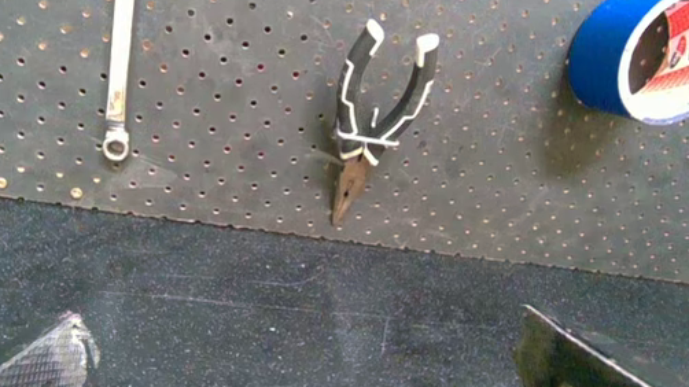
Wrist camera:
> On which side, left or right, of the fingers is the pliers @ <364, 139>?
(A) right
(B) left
A
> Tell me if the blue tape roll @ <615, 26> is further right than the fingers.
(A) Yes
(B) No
A
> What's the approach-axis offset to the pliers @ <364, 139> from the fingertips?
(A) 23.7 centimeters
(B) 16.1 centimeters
A
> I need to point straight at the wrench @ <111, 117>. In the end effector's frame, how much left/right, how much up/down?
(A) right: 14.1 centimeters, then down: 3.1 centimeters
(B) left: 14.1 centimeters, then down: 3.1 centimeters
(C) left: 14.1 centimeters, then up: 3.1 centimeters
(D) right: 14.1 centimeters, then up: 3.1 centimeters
B
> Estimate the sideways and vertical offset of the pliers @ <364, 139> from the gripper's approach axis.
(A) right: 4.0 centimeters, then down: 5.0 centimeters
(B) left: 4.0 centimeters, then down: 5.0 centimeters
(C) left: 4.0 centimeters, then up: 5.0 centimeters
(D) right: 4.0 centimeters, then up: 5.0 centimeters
A
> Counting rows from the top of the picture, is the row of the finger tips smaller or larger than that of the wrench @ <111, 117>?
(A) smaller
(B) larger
B
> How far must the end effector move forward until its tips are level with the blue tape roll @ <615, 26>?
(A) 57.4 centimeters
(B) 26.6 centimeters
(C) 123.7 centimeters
B
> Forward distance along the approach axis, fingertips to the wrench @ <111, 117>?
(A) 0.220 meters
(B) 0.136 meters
A
